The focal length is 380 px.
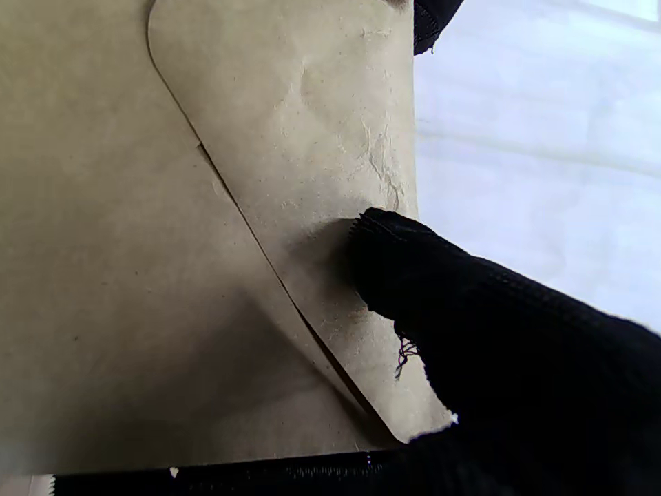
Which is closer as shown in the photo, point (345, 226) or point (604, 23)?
point (345, 226)

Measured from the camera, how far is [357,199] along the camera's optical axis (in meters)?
0.117

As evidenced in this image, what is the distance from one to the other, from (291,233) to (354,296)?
0.084 ft

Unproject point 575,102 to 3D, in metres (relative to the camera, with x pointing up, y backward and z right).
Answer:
(0.283, -0.750, 0.478)

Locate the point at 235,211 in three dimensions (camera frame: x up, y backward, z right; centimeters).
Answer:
(1.0, -10.0, -2.6)

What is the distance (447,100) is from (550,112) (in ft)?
0.670

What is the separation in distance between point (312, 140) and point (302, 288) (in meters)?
0.045

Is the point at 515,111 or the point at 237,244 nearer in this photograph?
the point at 237,244

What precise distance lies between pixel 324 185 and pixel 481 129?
2.150 feet

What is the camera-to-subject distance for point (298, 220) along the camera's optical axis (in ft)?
0.349

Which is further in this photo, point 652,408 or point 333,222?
point 333,222

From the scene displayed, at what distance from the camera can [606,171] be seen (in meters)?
0.681

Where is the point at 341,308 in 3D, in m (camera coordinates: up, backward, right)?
(-0.017, -0.106, 0.003)

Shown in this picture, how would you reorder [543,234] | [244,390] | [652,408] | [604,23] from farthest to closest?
1. [604,23]
2. [543,234]
3. [244,390]
4. [652,408]

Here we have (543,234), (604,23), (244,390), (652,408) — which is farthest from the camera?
(604,23)

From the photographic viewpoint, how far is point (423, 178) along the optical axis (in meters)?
0.606

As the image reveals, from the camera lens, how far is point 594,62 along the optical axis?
820mm

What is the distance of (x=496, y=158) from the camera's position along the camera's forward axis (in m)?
0.651

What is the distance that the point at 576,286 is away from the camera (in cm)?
56.9

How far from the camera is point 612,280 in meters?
0.584

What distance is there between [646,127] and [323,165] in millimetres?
916

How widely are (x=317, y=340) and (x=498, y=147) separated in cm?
66.6

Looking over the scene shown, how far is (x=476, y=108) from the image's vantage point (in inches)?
27.54
